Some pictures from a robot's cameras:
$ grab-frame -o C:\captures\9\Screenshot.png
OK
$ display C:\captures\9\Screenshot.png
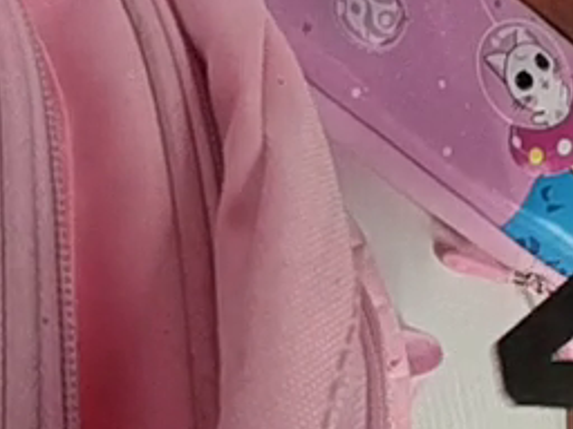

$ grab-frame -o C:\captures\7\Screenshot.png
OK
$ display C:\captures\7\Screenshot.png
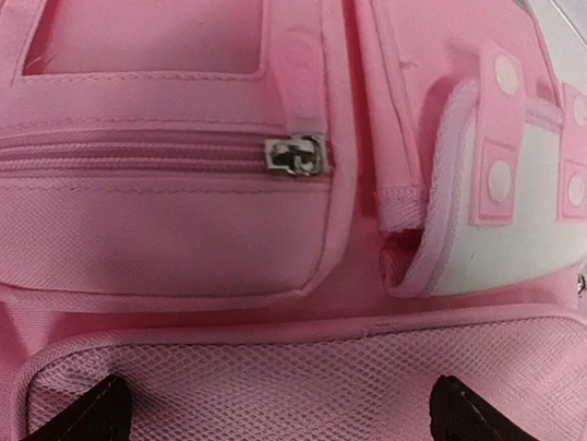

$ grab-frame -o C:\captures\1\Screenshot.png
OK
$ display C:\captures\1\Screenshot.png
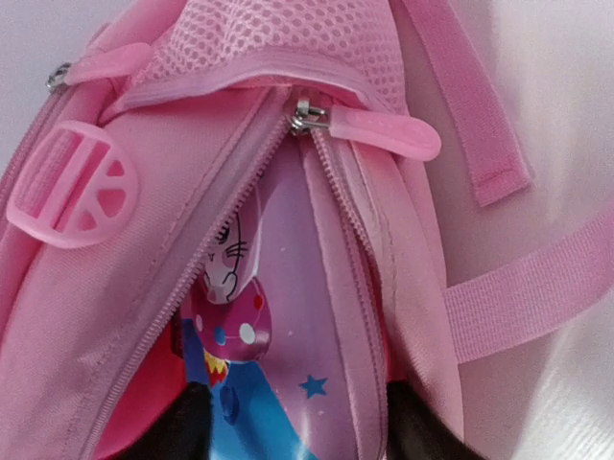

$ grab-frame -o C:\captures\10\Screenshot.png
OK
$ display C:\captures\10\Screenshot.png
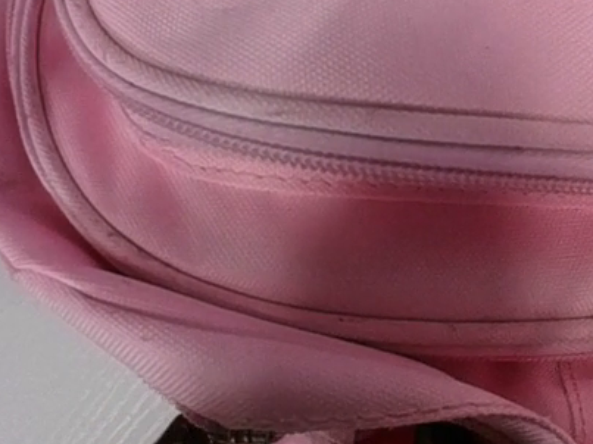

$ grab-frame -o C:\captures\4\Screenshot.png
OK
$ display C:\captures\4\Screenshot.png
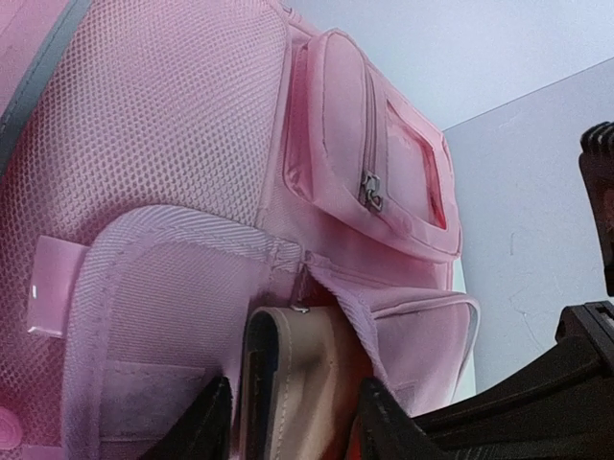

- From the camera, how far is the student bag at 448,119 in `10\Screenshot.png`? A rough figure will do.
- About 8 cm
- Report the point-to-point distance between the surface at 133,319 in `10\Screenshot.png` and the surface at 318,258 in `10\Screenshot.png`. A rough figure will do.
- About 3 cm
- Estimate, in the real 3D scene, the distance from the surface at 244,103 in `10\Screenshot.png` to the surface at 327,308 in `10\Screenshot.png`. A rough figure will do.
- About 4 cm
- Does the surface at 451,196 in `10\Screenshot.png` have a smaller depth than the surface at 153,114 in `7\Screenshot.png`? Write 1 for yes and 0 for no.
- 1
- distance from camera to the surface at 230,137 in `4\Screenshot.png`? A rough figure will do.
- About 11 cm
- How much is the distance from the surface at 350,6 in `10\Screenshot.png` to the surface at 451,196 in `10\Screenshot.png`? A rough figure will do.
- About 4 cm
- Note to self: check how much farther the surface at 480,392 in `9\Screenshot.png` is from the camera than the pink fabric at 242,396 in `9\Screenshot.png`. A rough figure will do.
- About 22 cm
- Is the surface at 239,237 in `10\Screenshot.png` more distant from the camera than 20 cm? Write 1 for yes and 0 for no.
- 0
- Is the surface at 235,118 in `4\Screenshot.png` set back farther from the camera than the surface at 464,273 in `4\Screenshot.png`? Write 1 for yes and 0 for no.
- 0
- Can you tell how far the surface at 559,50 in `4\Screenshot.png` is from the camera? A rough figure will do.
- About 42 cm
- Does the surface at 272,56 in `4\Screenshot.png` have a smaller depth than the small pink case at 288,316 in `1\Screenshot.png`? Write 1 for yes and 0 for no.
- 0
